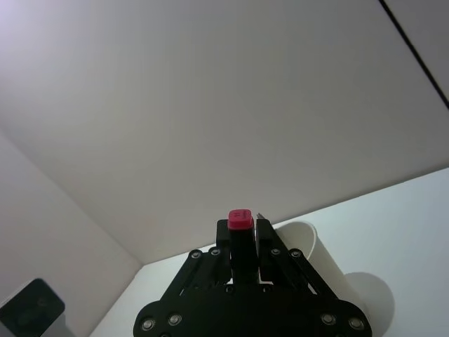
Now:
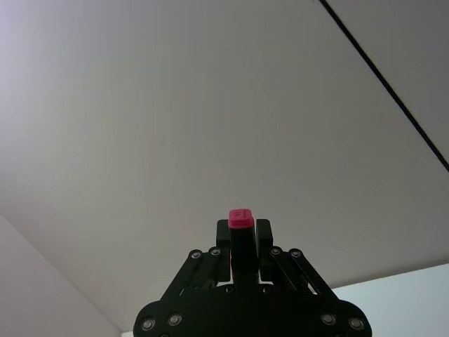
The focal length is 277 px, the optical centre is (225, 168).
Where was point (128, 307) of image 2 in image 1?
[148, 240]
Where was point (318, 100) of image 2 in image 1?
[327, 28]
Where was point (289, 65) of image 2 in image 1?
out of view
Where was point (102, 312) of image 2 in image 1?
[123, 247]
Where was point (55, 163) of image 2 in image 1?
[82, 104]
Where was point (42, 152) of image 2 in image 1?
[70, 94]
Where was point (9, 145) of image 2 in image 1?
[38, 89]
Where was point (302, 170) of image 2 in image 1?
[310, 96]
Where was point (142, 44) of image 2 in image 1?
out of view
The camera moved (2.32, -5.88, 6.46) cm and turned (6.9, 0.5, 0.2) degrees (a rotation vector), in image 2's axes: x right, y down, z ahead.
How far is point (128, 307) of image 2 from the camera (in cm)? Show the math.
Match in image 1: (148, 240)
Lens distortion: small
Without the rotation = (148, 240) rotated by (-6.9, -0.5, -0.2) degrees = (143, 277)
Parallax in y = 277 - 307 = -30 px
Pixels from centre = 277 - 168 = 109 px
Depth = (focal length * move down - pixels from centre * move ahead) / parallax = (277 * (-5.88) - 109 * 6.46) / (-30) = (-1628.76 - 704.14) / (-30) = -2332.9 / (-30) = 77.8 cm
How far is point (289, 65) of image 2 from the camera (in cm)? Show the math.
Match in image 1: out of view, so can't triangulate
Depth: about 29.0 cm
